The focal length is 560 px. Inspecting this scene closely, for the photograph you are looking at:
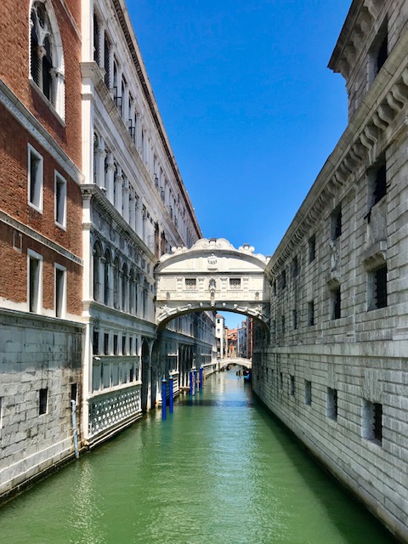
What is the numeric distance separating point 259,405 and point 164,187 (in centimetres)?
1496

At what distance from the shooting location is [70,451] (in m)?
15.8

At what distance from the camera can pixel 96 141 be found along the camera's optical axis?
1920cm

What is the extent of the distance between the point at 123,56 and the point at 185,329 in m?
27.4

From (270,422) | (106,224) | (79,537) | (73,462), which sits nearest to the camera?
(79,537)

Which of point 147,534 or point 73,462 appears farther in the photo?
point 73,462

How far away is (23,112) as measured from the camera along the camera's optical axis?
1259 cm

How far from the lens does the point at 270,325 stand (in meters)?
29.9

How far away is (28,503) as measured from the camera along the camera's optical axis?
1167 centimetres

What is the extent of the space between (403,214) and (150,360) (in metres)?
21.6

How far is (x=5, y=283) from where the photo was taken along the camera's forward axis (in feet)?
38.3

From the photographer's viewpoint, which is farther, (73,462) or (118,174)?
(118,174)

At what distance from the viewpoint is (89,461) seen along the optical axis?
52.6ft

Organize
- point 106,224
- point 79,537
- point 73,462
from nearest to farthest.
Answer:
point 79,537 → point 73,462 → point 106,224

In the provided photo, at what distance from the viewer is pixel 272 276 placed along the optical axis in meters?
29.0

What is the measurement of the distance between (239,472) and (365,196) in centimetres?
845

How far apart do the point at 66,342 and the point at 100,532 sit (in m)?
6.22

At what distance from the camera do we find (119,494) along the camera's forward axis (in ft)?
43.1

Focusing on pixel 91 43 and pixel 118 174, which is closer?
pixel 91 43

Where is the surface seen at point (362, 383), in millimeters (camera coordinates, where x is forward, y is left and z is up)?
(11781, -3339, -2354)

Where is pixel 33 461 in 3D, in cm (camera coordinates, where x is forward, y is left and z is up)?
(1302, 397, -442)

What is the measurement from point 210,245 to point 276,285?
4367 mm

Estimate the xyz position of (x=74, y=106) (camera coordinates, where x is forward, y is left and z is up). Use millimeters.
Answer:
(17062, 3954, 5044)
